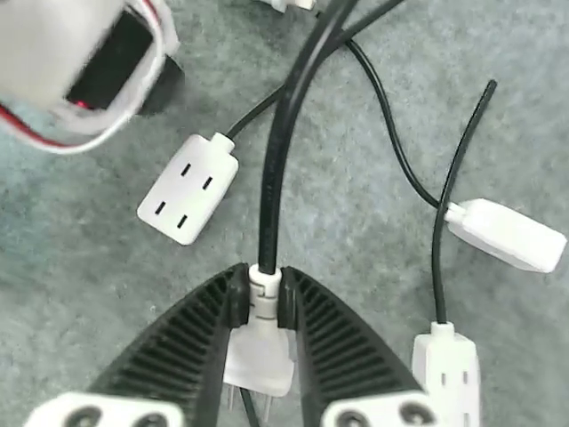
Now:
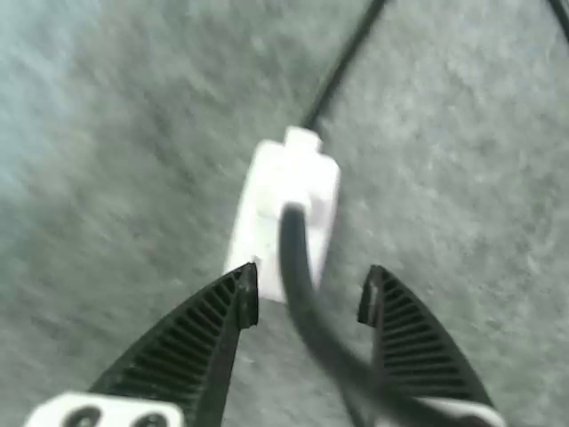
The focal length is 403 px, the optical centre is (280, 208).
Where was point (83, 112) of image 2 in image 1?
[40, 123]
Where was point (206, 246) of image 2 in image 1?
[127, 224]
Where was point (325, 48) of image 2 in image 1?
[221, 91]
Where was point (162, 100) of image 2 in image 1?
hidden
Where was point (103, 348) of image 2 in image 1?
[43, 298]
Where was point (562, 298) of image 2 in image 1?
[373, 268]
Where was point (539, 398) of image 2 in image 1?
hidden
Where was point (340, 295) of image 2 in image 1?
[224, 263]
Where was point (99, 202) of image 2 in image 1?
[47, 188]
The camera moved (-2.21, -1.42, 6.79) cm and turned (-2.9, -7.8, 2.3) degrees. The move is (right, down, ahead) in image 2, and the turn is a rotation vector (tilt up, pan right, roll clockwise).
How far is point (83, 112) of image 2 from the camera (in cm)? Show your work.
Same point in image 1: (40, 123)
Lens distortion: small
Corrected for the turn = (40, 123) rotated by (2.9, 7.8, -2.3) degrees = (104, 116)
Disparity in x = 104 - 83 = 21 px
Pixels from centre = 104 - 280 = -176 px
Depth = (focal length * move right - pixels from centre * move ahead) / disparity = (403 * (-2.21) - (-176) * 6.79) / 21 = (-890.63 - (-1195.04)) / 21 = 304.41 / 21 = 14.5 cm
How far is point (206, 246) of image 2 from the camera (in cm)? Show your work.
Same point in image 1: (127, 224)
Lens distortion: small
Corrected for the turn = (127, 224) rotated by (2.9, 7.8, -2.3) degrees = (187, 208)
Disparity in y = 208 - 246 = -38 px
Pixels from centre = 208 - 208 = 0 px
Depth = (focal length * move down - pixels from centre * move ahead) / disparity = (403 * (-1.42) - 0 * 6.79) / (-38) = (-572.26 - 0) / (-38) = -572.26 / (-38) = 15.1 cm
